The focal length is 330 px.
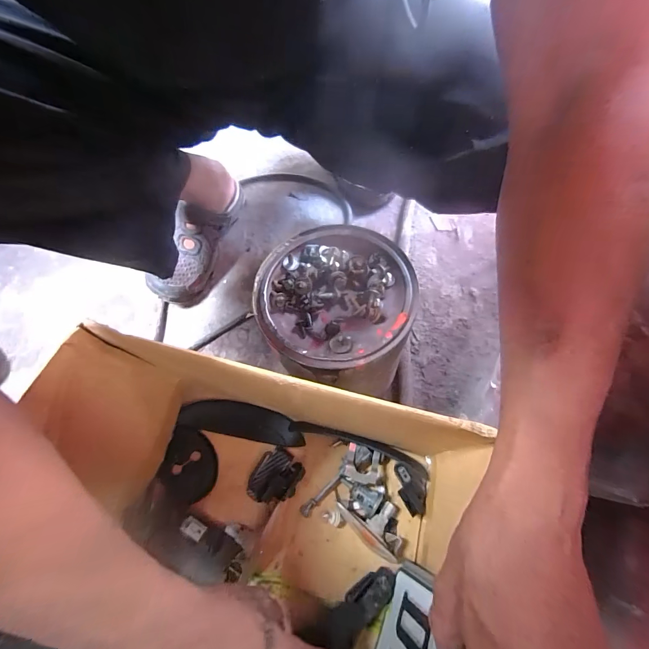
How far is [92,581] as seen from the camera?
202mm

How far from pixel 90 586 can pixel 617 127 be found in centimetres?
39.6

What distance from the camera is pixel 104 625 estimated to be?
20.0 centimetres

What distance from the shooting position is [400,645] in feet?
0.942

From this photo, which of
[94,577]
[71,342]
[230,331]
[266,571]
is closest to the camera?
[94,577]

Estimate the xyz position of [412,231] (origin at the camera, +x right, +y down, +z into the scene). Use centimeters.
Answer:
(15.7, -16.6, 58.2)

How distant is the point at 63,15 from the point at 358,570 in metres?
0.565

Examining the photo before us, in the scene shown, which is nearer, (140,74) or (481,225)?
(140,74)

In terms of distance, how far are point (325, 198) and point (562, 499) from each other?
1.941 ft

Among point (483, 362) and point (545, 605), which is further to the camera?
point (483, 362)

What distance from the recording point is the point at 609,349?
17.7cm

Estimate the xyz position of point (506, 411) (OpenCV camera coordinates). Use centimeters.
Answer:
(10.8, 5.2, 19.5)

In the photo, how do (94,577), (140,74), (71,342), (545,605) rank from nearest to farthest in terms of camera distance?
1. (545,605)
2. (94,577)
3. (71,342)
4. (140,74)

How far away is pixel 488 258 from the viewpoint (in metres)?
0.543

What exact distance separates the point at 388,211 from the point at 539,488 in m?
0.541

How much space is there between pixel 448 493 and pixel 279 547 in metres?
0.196

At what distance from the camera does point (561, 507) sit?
0.562 feet

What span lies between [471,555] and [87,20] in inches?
18.60

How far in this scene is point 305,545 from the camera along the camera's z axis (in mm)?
369

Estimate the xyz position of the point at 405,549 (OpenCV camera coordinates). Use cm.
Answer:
(9.1, 25.2, 36.7)

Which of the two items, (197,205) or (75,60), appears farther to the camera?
(197,205)

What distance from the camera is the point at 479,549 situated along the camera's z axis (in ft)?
0.594

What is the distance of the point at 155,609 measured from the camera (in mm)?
218
